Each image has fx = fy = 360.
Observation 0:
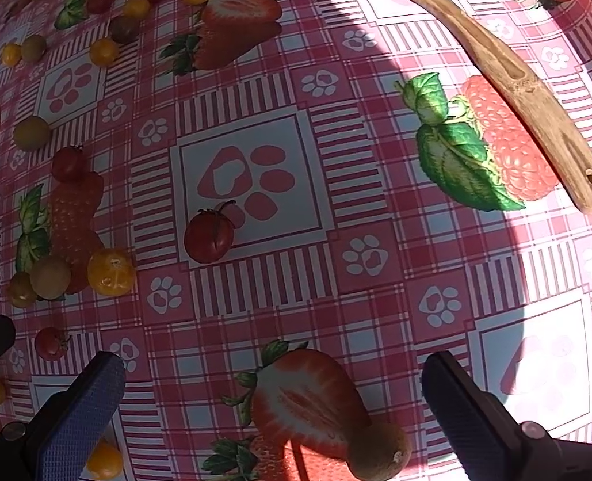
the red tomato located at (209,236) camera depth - 15.0 cm
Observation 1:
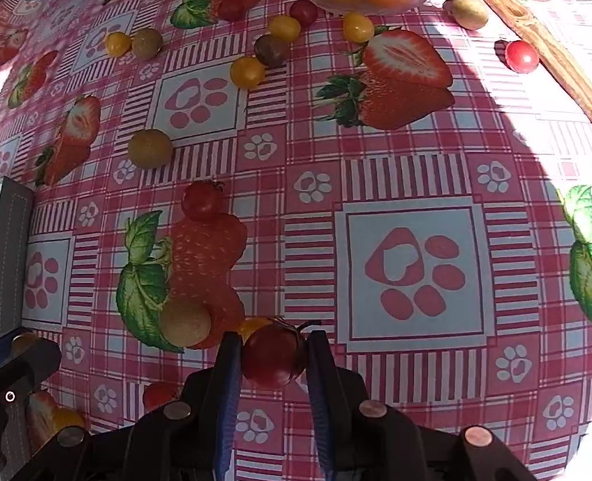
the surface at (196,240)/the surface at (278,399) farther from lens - the surface at (196,240)
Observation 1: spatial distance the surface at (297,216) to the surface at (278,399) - 9.2 cm
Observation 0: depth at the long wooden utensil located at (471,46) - 16.2 cm
